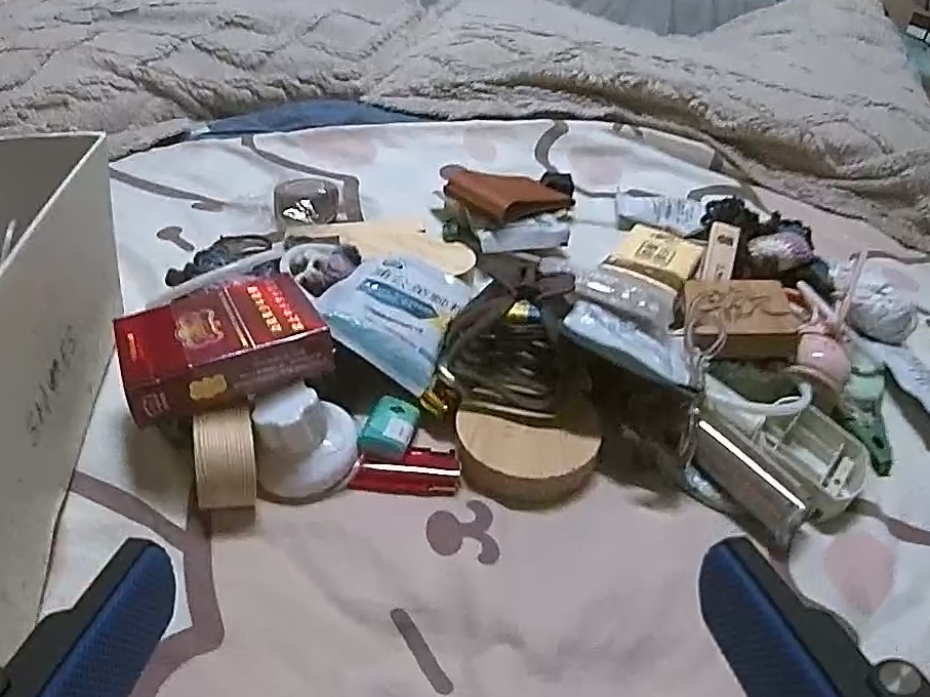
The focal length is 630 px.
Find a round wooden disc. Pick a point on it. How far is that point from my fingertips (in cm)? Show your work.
Where the fingertips would meet: at (430, 529), depth ≈ 13.1 cm
Round wooden disc: at (527, 451), depth ≈ 26.7 cm
Forward = object depth − fingertip depth = 26.7 − 13.1 = 13.6 cm
Right of the fingertips ≈ 4.1 cm
Down from the fingertips ≈ 0.2 cm
Distance = √(forward² + right² + down²) = √(13.6² + 4.1² + 0.2²) = 14.2 cm
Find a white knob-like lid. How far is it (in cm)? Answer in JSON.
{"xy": [304, 443], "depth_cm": 25.4}
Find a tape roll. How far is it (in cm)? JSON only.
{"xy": [225, 468], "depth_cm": 23.6}
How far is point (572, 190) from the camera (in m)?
0.470
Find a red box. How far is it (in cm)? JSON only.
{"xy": [225, 345], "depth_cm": 24.3}
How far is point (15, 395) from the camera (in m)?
0.188
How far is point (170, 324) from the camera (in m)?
0.255
